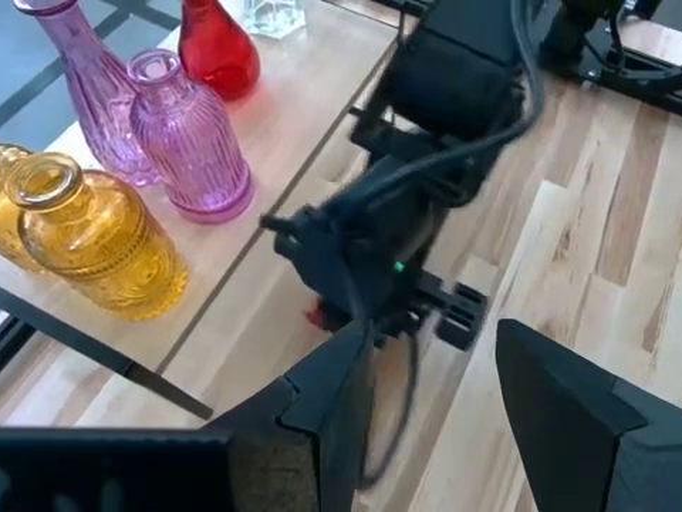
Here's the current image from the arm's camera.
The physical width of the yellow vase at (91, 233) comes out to 6.1 cm.
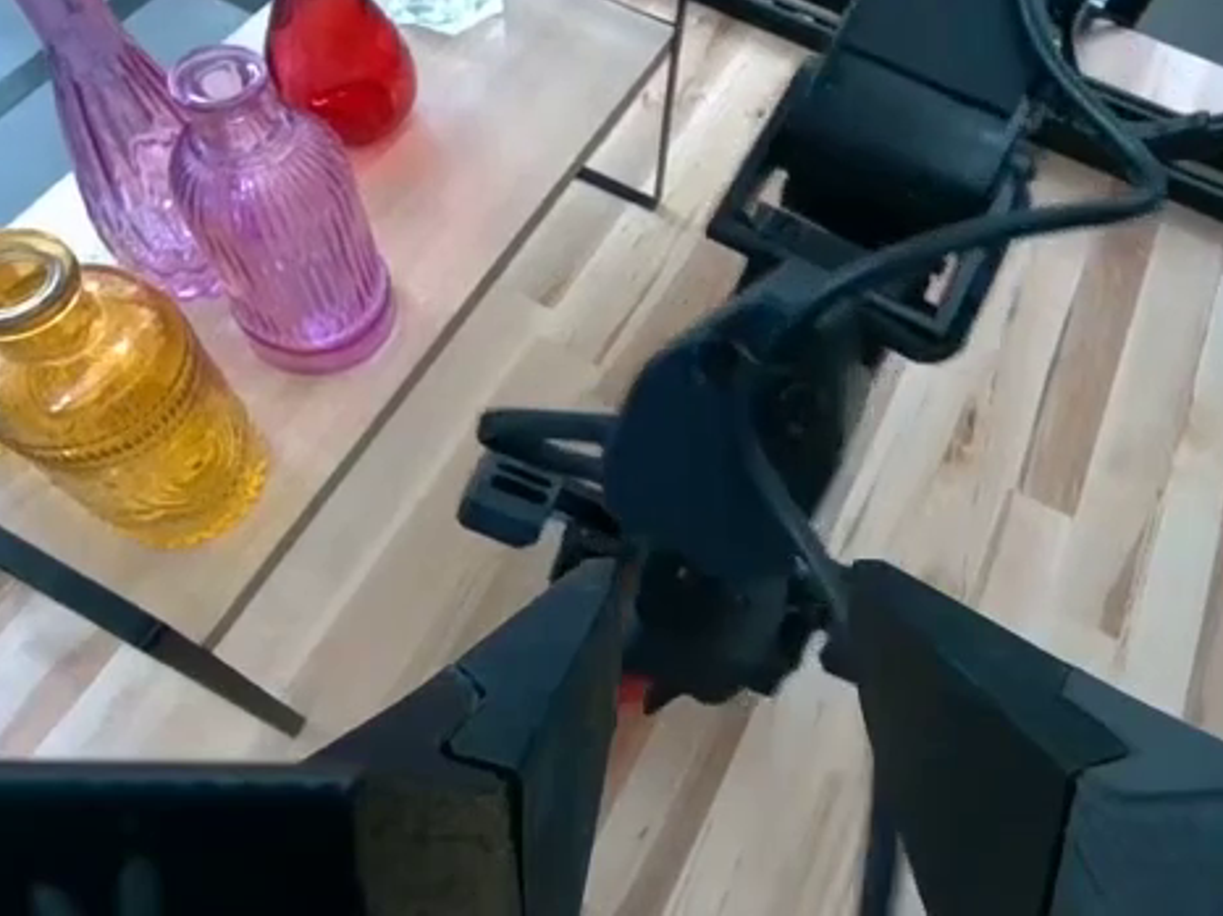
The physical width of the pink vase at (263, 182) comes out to 5.9 cm.
